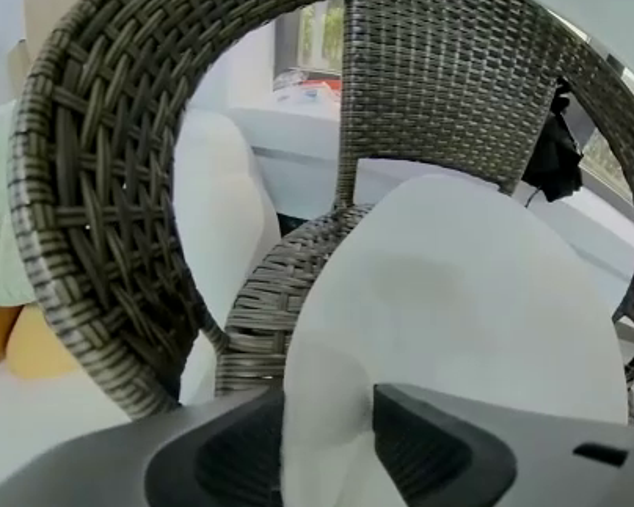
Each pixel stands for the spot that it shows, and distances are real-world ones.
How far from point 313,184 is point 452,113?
0.41 m

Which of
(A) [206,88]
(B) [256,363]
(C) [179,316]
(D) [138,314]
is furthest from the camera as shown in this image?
(A) [206,88]

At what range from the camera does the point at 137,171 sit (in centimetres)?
9.2

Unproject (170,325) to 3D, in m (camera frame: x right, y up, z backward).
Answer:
(-0.072, -0.034, -0.102)

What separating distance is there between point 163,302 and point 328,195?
0.57 metres

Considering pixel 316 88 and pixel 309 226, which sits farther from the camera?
pixel 316 88

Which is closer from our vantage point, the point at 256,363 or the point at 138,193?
the point at 138,193

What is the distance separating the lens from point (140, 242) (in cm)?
9.2

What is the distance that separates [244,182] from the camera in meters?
0.41

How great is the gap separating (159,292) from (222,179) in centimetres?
34.7

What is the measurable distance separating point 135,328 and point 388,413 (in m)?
0.11

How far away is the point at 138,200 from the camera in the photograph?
93mm

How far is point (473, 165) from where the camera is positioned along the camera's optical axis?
0.27m

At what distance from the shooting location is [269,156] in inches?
23.27

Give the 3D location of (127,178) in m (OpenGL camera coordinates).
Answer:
(-0.081, 0.034, -0.087)

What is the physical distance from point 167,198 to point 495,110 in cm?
34.6

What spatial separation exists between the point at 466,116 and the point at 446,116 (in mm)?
28

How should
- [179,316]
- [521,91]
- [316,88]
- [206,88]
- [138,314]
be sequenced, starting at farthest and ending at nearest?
[316,88]
[206,88]
[521,91]
[179,316]
[138,314]

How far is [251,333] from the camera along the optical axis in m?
0.16

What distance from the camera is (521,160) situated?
0.25 m

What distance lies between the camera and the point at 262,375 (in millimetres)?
139

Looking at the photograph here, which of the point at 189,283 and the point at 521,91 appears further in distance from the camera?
the point at 521,91

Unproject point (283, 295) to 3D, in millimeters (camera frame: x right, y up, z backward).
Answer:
(-27, -33, -185)
